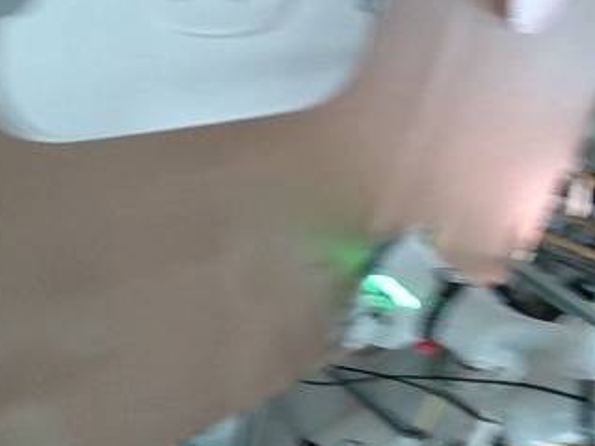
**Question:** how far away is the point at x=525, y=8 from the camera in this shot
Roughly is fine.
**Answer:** 44 in

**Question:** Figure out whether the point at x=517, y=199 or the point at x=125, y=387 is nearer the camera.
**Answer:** The point at x=125, y=387

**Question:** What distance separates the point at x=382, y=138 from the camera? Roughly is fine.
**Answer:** 40 in

